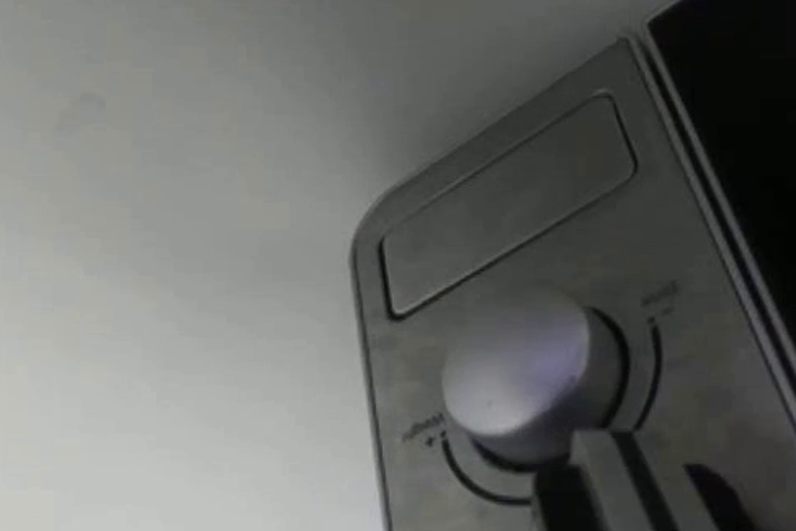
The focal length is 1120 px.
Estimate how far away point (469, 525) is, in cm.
19.7
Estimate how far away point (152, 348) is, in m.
0.304
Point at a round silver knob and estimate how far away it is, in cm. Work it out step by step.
Pixel: (527, 373)
Endpoints: (446, 357), (614, 405)
Apparent size = √((614 - 446)² + (405 - 357)²) = 175 px
True size ≈ 3.1 cm
Depth = focal length × true size / apparent size = 1120 × 3.1 / 175 = 19.8 cm
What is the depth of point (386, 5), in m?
0.231
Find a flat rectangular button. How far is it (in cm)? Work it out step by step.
Pixel: (509, 208)
Endpoints: (384, 278), (624, 131)
Apparent size = √((624 - 384)² + (278 - 131)²) = 281 px
True size ≈ 5.9 cm
Depth = focal length × true size / apparent size = 1120 × 5.9 / 281 = 23.5 cm
